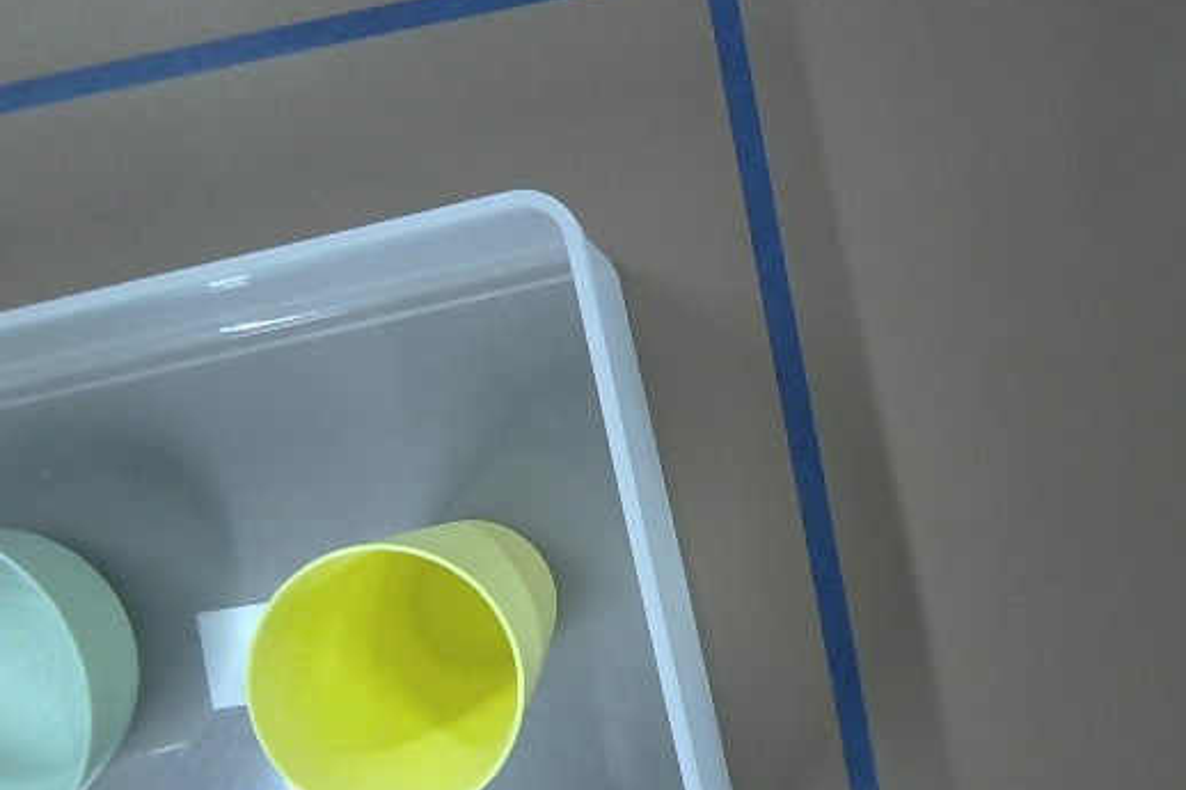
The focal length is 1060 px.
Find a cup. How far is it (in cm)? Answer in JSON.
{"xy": [392, 688], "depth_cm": 33.1}
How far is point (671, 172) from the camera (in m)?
0.36
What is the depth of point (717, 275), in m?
0.36
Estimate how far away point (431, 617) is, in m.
0.35
